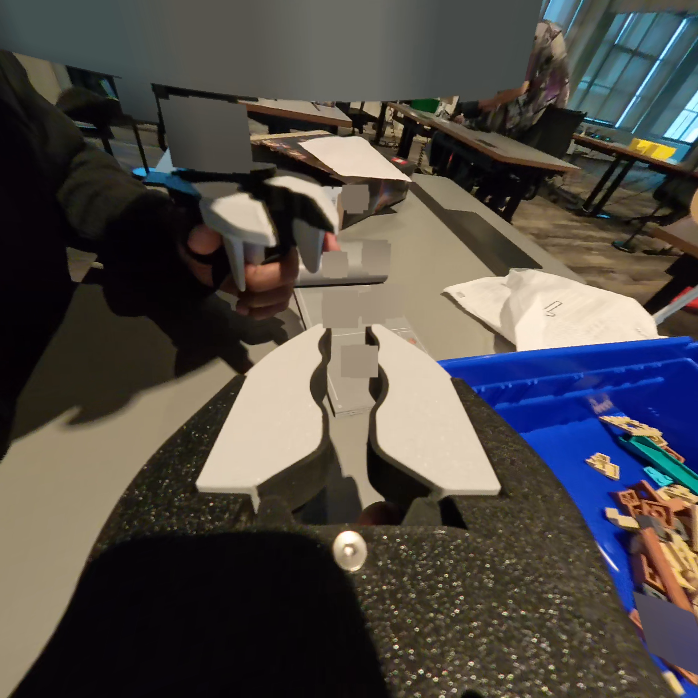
The point at (x=558, y=95) appears at a camera distance of 2733 mm.
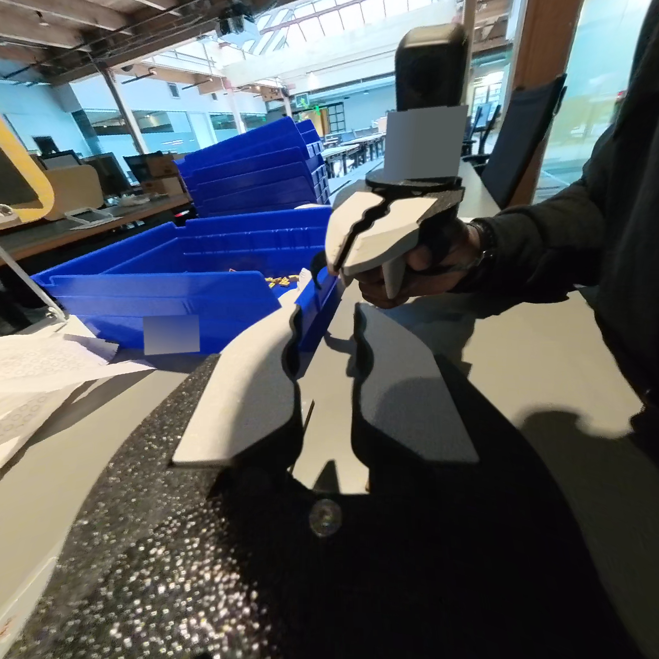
The point at (x=485, y=504) appears at a camera distance of 55 mm.
